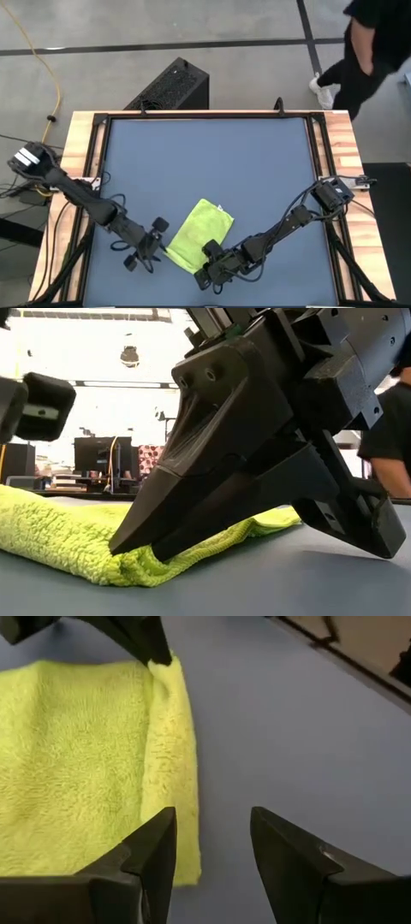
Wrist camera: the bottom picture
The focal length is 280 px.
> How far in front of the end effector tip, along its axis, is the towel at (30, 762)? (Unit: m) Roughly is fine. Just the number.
0.07
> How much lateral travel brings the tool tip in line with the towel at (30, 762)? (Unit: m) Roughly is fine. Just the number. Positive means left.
0.11
